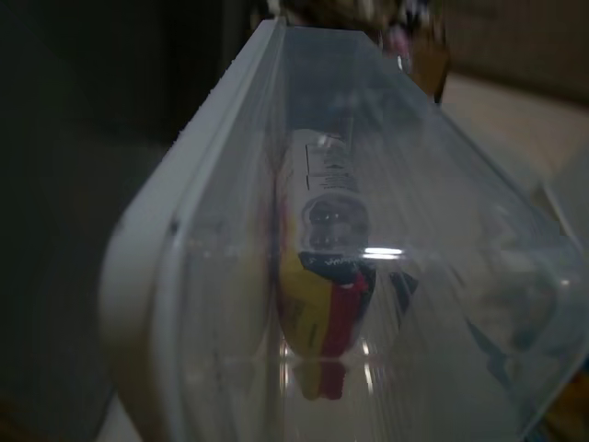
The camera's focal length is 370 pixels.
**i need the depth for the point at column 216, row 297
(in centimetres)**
7.8 cm or so.

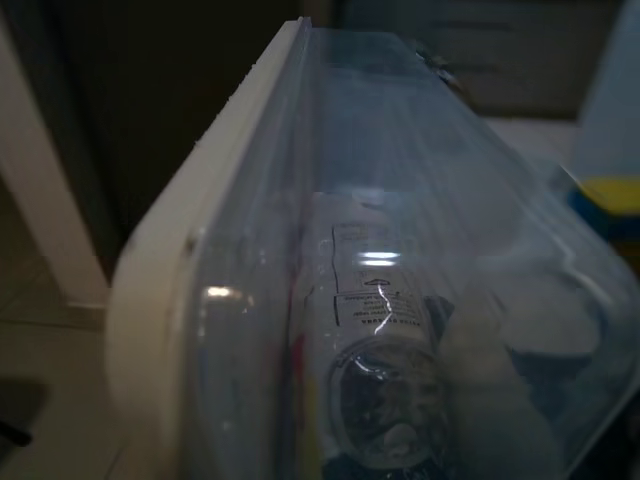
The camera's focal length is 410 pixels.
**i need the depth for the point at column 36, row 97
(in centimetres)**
74.2 cm or so.

